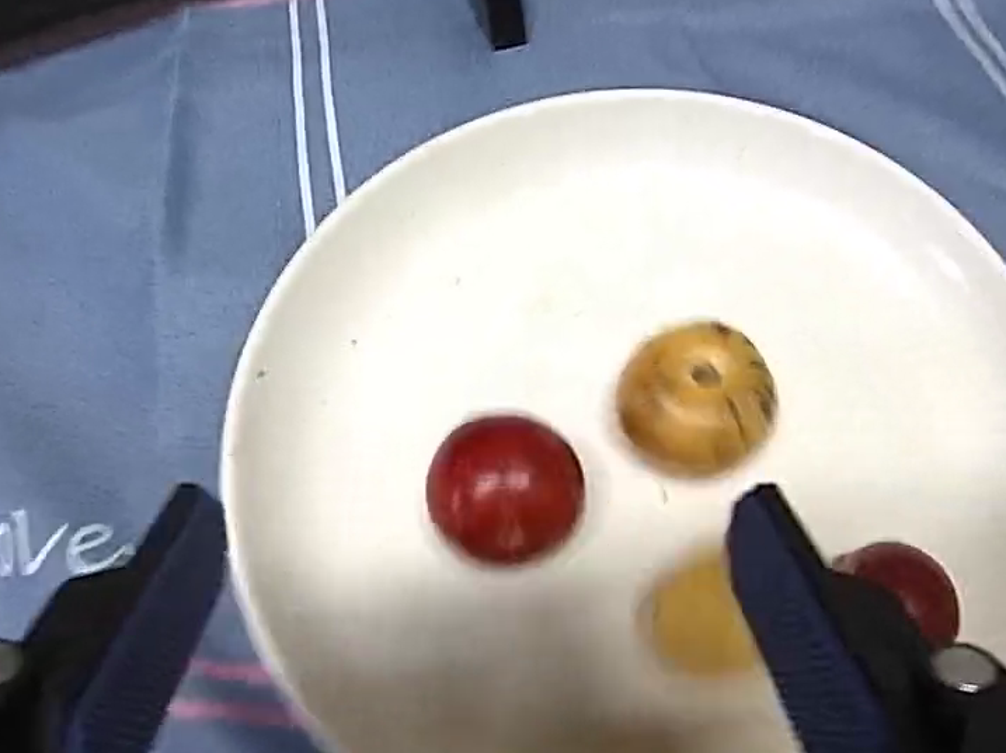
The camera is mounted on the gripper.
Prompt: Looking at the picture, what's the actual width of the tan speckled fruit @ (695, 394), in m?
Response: Around 0.044 metres.

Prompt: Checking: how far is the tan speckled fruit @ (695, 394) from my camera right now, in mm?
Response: Around 229 millimetres.

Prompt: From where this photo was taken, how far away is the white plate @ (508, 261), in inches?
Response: Around 11.5 inches.

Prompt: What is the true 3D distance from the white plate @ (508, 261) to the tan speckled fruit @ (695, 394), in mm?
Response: Around 88 millimetres.

